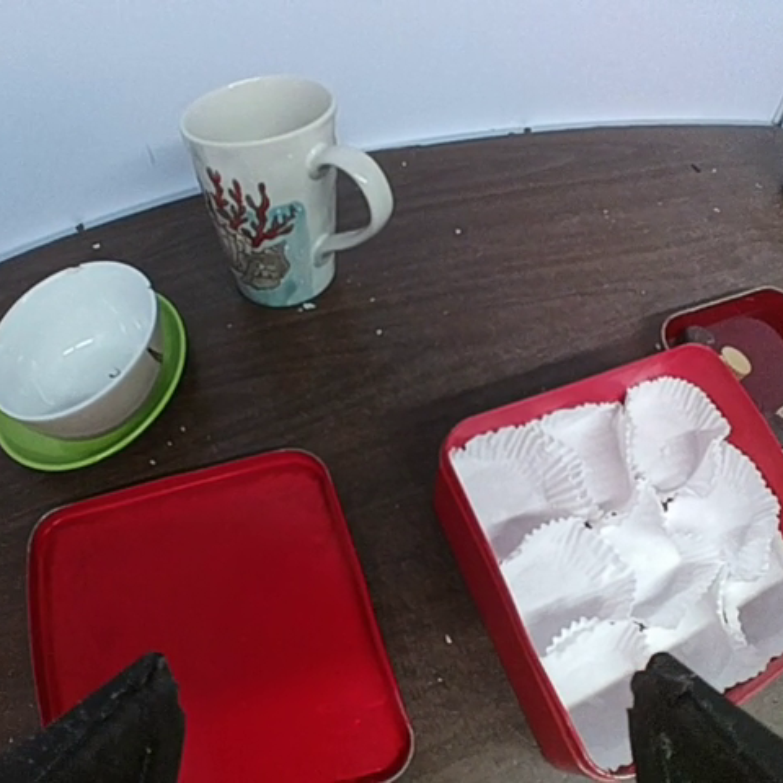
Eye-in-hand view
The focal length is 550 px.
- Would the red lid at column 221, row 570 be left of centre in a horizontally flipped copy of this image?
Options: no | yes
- no
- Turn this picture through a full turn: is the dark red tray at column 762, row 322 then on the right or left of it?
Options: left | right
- right
